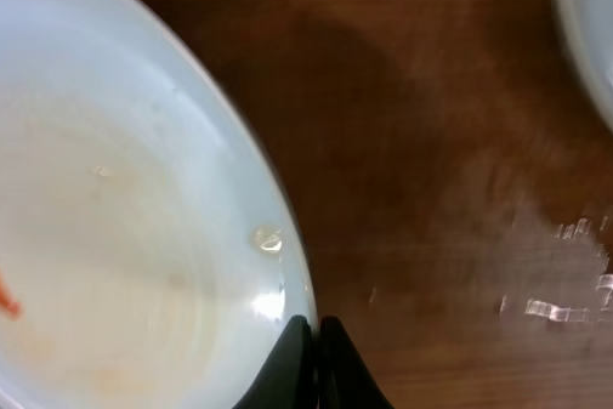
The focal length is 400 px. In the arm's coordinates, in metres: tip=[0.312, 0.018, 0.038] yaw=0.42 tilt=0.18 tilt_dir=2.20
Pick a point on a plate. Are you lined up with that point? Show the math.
Plate: at (103, 177)
Spot straight below the gripper: (320, 252)
Error right in the image ≈ -0.069 m
Error up in the image ≈ 0.030 m
Image right, in the arm's axes = (cos(yaw), sin(yaw)) = (cos(0.42), sin(0.42)) = (0.913, 0.408)
Image up, in the arm's axes = (-sin(yaw), cos(yaw)) = (-0.408, 0.913)
Move = error right · image right + error up · image up = -0.069 · (0.913, 0.408) + 0.030 · (-0.408, 0.913) = (-0.075, -0.001) m
New position = tip + move = (0.312, 0.018) + (-0.075, -0.001) = (0.237, 0.017) m
Length of the move = √((-0.075)² + (-0.001)²) = 0.075 m
Lined up (within 0.02 m)? 0.075 ≥ 0.02, so no
